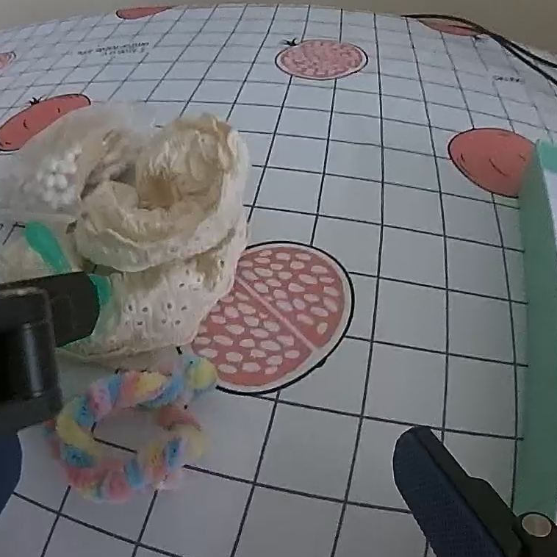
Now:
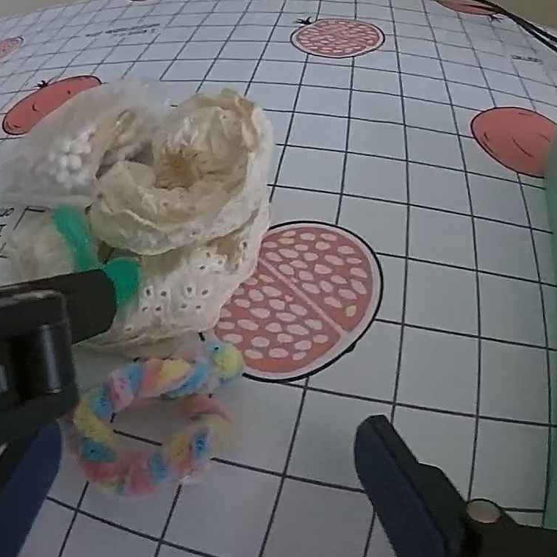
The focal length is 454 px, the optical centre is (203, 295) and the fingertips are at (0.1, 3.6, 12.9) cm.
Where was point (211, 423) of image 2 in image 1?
[184, 433]
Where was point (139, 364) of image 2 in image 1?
[119, 376]
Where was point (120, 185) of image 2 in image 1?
[104, 205]
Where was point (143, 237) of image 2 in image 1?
[124, 255]
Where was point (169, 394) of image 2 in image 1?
[145, 405]
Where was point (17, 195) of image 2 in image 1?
[7, 212]
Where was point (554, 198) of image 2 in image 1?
[527, 218]
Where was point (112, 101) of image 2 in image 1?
[100, 121]
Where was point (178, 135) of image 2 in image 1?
[159, 158]
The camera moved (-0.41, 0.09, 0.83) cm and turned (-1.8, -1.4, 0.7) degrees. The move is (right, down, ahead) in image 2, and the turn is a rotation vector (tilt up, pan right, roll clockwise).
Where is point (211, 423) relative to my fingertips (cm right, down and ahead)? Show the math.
Same point in image 1: (184, 433)
Lens distortion: too large to triangulate
Depth ≈ 11.3 cm
Right of the camera = (x − centre x) × depth / focal length = (211 − 203) × 11.3 / 454 = 0.2 cm
Down from the camera = (y − centre y) × depth / focal length = (423 − 295) × 11.3 / 454 = 3.2 cm
Offset = (right, down, depth) − fingertips = (0.2, 3.2, 11.3) − (0.1, 3.6, 12.9) = (0.1, -0.4, -1.6) cm
Between the fingers? yes
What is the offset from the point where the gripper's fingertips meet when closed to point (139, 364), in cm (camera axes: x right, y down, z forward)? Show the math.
Same point in image 1: (119, 376)
Lens distortion: small
Corrected for the turn = (119, 376) rotated by (1.8, 1.4, -0.7) degrees = (132, 362)
Shift in x = 132 − 139 = -7 px, too small to triangulate
Depth ≈ 12.0 cm
Right of the camera = (x − centre x) × depth / focal length = (139 − 203) × 12.0 / 454 = -1.7 cm
Down from the camera = (y − centre y) × depth / focal length = (364 − 295) × 12.0 / 454 = 1.8 cm
Offset = (right, down, depth) − fingertips = (-1.7, 1.8, 12.0) − (0.1, 3.6, 12.9) = (-1.8, -1.8, -0.9) cm
Between the fingers? no
